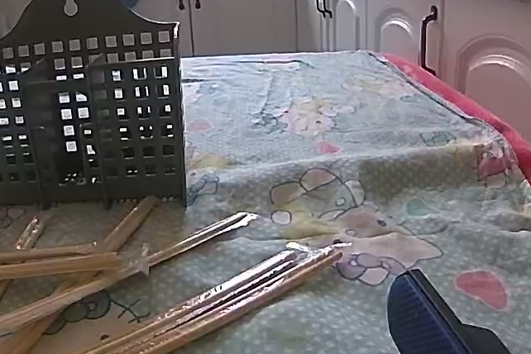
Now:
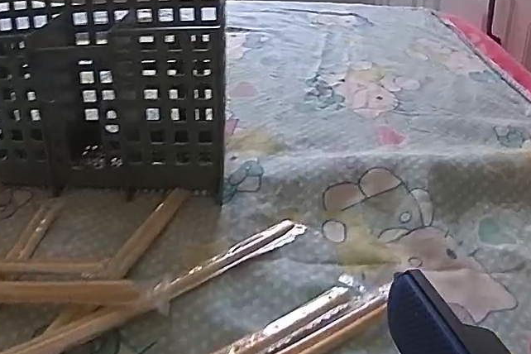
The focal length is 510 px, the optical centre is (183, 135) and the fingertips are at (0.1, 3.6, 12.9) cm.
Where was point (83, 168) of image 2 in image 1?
[68, 185]
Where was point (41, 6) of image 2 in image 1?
[26, 54]
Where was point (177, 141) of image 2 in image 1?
[145, 156]
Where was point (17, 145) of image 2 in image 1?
[11, 169]
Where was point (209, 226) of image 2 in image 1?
[177, 221]
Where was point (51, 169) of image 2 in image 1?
[41, 187]
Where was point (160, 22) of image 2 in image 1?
[126, 60]
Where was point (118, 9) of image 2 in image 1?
[91, 54]
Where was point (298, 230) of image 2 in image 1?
[251, 217]
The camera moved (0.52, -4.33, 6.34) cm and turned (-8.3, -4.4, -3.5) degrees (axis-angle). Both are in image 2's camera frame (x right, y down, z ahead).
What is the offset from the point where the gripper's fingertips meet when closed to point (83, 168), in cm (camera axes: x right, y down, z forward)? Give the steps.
Match in image 1: (68, 185)
Lens distortion: small
With the camera's turn undone = (68, 185) rotated by (8.3, 4.4, 3.5) degrees = (108, 105)
Shift in y = 105 − 168 = -63 px
Pixels from centre = 105 − 135 = -30 px
Depth = (focal length × move down − pixels from centre × move ahead) / shift = (510 × (-4.33) − (-30) × 6.34) / (-63) = (-2208.3 − (-190.2)) / (-63) = -2018.1 / (-63) = 32.0 cm
Right of the camera = (x − centre x) × depth / focal length = (83 − 183) × 32.0 / 510 = -6.3 cm
Down from the camera = (y − centre y) × depth / focal length = (168 − 135) × 32.0 / 510 = 2.1 cm
Offset = (right, down, depth) − fingertips = (-6.3, 2.1, 32.0) − (0.1, 3.6, 12.9) = (-6.4, -1.5, 19.1) cm
Is that point where the fingertips would close? no
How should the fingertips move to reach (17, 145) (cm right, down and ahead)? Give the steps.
Match in image 1: (11, 169)
Lens distortion: small
With the camera's turn undone = (11, 169) rotated by (8.3, 4.4, 3.5) degrees = (54, 86)
Shift in y = 86 − 145 = -59 px
Pixels from centre = 86 − 135 = -49 px
Depth = (focal length × move down − pixels from centre × move ahead) / shift = (510 × (-4.33) − (-49) × 6.34) / (-59) = (-2208.3 − (-310.66)) / (-59) = -1897.64 / (-59) = 32.2 cm
Right of the camera ≈ -10.9 cm
Down from the camera ≈ 0.7 cm
Offset = (right, down, depth) − fingertips = (-10.9, 0.7, 32.2) − (0.1, 3.6, 12.9) = (-11.0, -2.9, 19.3) cm
Is that point where the fingertips would close? no
